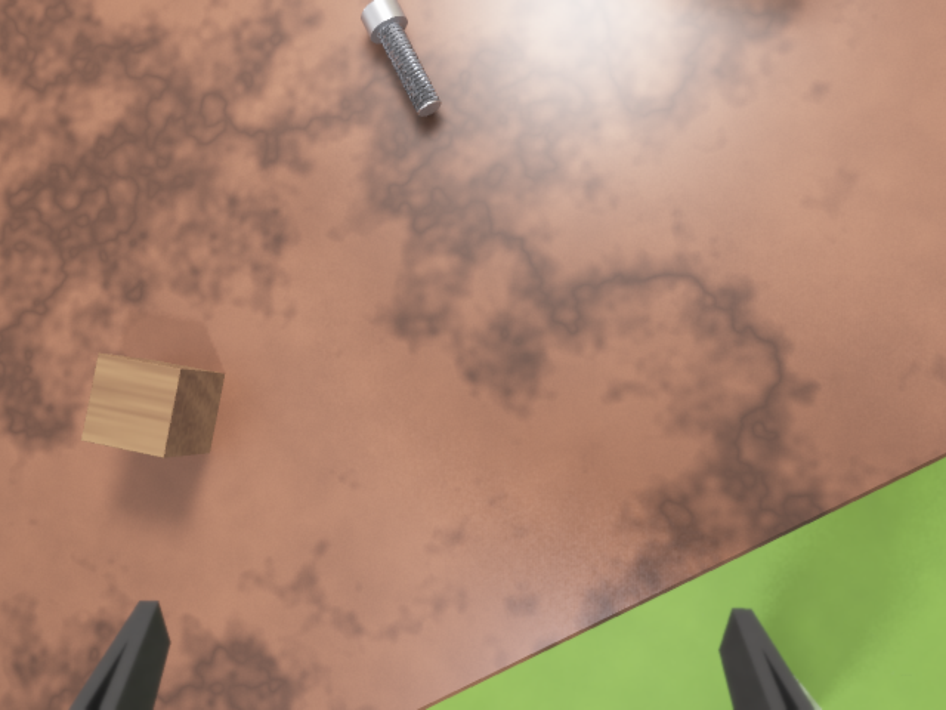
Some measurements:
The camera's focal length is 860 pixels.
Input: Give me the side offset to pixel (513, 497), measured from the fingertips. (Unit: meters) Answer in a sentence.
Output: Laterally, pixel (513, 497) lies away from the gripper tips by 0.030 m to the right.
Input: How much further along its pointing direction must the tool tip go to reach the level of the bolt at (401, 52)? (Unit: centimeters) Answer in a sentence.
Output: In the gripper's forward direction, the gap from the tips to the bolt at (401, 52) measures 30.0 cm.
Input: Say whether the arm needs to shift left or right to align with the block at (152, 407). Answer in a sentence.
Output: Compared with the jaws, the block at (152, 407) is off to the left.
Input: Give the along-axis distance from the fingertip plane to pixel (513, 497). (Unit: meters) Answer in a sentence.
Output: In the gripper's forward direction, the gap from the tips to pixel (513, 497) measures 0.180 m.
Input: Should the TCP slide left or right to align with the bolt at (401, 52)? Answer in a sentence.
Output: To grasp the bolt at (401, 52), the jaws have to slide left.
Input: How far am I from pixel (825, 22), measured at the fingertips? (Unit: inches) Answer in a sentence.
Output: From the end effector fingertips to pixel (825, 22) it is 13.2 in.
